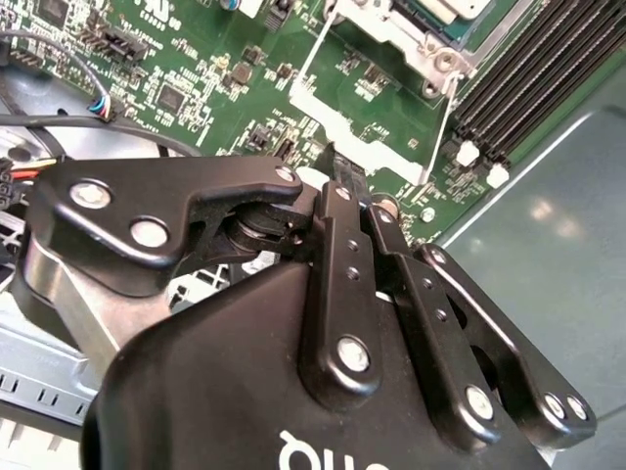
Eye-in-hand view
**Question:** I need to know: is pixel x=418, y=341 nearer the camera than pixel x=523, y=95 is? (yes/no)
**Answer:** yes

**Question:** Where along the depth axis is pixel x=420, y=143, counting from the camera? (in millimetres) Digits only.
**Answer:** 199

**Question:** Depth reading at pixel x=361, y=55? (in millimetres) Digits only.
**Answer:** 176

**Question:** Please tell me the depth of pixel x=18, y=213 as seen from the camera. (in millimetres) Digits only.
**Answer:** 197

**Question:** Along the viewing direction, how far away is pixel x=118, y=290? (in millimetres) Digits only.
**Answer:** 71

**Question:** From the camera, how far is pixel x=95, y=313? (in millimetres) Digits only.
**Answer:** 66

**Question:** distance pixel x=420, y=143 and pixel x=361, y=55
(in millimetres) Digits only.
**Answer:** 53

